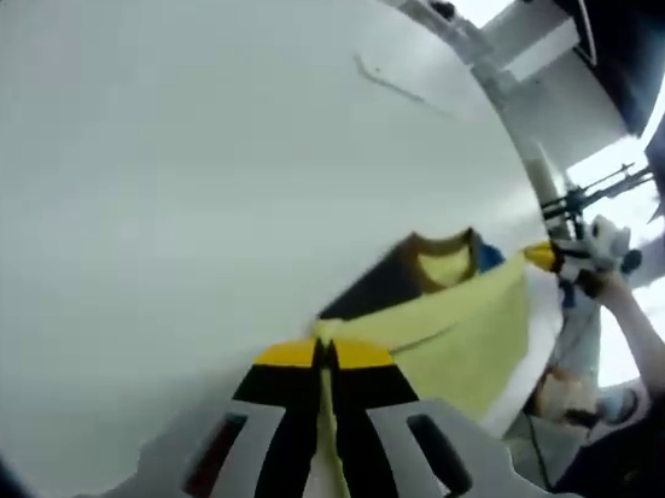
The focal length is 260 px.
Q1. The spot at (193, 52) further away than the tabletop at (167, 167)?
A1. yep

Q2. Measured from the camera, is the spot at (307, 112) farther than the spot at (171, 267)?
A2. yep

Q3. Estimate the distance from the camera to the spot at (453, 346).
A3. ~0.203 m

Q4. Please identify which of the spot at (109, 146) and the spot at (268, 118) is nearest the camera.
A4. the spot at (109, 146)

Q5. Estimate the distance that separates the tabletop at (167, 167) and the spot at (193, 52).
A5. ~0.136 m

